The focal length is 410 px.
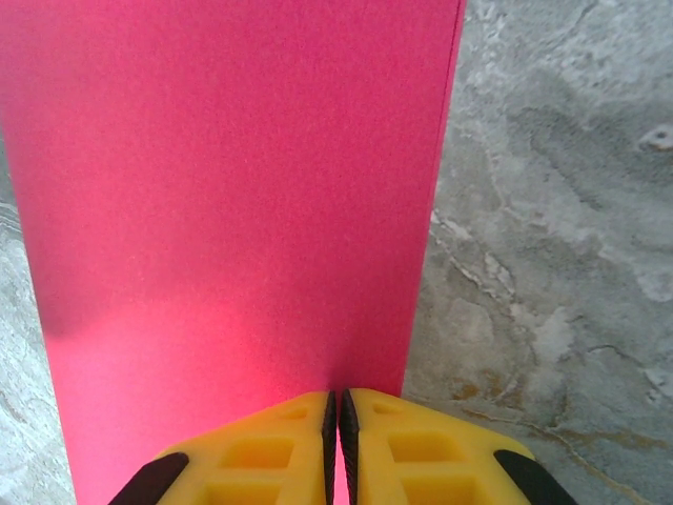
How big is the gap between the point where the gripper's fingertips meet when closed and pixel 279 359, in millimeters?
19

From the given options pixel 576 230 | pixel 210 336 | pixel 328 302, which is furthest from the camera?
pixel 210 336

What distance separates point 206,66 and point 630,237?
3.26 inches

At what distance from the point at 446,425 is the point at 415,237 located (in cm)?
3.4

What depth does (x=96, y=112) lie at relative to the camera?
0.110 m

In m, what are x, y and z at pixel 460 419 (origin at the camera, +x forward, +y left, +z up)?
(0.074, -0.022, -0.030)

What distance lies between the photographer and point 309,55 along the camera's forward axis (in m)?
0.073

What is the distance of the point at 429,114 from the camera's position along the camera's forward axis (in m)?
0.069

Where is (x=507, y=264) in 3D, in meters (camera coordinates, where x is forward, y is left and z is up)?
(0.070, -0.029, -0.002)

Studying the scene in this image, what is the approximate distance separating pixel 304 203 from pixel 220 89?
0.030m

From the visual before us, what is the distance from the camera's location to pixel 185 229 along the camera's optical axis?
101 millimetres

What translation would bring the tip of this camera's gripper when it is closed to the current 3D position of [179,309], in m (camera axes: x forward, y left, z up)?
(0.018, 0.044, 0.020)

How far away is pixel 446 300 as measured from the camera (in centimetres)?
7.7

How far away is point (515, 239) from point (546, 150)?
0.015 m

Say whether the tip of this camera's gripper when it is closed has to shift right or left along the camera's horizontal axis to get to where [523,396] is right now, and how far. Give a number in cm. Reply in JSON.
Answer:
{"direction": "right", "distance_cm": 3.3}

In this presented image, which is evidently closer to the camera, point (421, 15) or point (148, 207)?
point (421, 15)

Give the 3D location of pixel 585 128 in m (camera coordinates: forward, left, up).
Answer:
(0.060, -0.036, 0.018)

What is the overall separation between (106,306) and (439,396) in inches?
4.16

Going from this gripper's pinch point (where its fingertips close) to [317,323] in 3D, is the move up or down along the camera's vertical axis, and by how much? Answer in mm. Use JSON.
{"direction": "up", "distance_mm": 20}

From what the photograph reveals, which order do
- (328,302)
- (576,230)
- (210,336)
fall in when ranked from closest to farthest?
(576,230), (328,302), (210,336)

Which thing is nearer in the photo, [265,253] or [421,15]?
[421,15]

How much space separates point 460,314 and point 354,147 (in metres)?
0.036

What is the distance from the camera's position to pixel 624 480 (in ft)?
0.227

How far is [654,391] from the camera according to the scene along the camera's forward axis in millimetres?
64

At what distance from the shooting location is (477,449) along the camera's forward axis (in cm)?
6.3

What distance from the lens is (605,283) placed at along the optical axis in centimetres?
6.3
